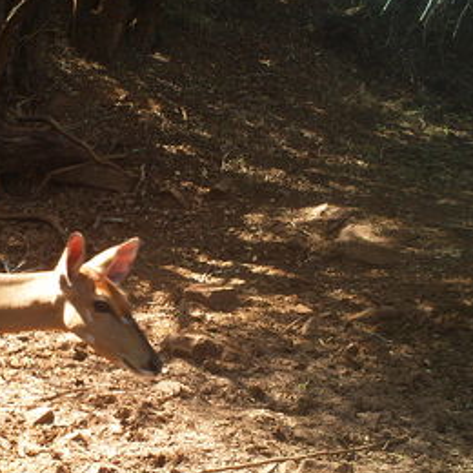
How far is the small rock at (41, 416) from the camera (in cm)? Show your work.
Opposite edges: (25, 418), (54, 414)
True size ≈ 14.6 cm
Size in the image = √((54 − 25)² + (418 − 414)²) = 29 px
Focal length ≈ 980 px
Depth = focal length × true size / size in the image = 980 × 14.6 / 29 = 493.4 cm
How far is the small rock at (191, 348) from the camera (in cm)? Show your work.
Opposite edges: (159, 346), (222, 351)
True size ≈ 35.4 cm
Size in the image = √((222 − 159)² + (351 − 346)²) = 63 px
Depth = focal length × true size / size in the image = 980 × 35.4 / 63 = 550.7 cm
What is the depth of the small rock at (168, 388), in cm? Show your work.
Opposite edges: (153, 389), (188, 389)
True size ≈ 18.0 cm
Size in the image = 188 − 153 = 35 px
Depth = focal length × true size / size in the image = 980 × 18.0 / 35 = 504.0 cm
